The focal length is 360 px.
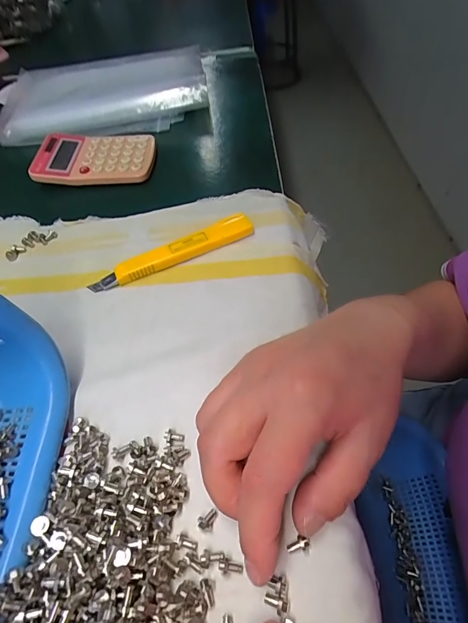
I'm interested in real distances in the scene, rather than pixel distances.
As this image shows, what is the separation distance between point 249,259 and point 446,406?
26.9 cm

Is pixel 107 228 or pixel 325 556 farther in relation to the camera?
pixel 107 228

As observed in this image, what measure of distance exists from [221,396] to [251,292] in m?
0.099

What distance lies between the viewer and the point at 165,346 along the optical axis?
24.0 cm

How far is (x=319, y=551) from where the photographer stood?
0.169 metres

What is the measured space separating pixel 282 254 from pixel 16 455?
0.702 ft

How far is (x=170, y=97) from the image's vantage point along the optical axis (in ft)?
1.343

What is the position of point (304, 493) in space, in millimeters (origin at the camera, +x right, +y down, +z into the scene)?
(33, 85, 168)

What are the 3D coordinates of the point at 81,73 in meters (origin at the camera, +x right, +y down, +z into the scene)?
(-0.206, -0.322, 0.487)

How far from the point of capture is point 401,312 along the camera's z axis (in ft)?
0.702

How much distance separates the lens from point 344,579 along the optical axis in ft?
0.534

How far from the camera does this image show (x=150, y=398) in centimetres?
21.9

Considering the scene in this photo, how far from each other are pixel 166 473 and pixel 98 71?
51.4 cm

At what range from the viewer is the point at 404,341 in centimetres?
19.4

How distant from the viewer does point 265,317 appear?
0.803 feet

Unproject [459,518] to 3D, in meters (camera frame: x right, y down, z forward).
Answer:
(0.139, 0.128, 0.222)

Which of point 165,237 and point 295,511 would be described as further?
point 165,237

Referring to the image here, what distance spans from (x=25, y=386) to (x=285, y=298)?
0.174 m

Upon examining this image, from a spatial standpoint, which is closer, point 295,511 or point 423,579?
point 295,511

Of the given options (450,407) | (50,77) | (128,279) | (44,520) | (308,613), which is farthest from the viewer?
(50,77)

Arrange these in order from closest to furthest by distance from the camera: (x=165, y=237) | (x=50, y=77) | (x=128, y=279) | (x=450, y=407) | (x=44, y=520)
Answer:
(x=44, y=520)
(x=128, y=279)
(x=165, y=237)
(x=450, y=407)
(x=50, y=77)

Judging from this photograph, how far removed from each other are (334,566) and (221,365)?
116mm

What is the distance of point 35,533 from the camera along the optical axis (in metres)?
0.177
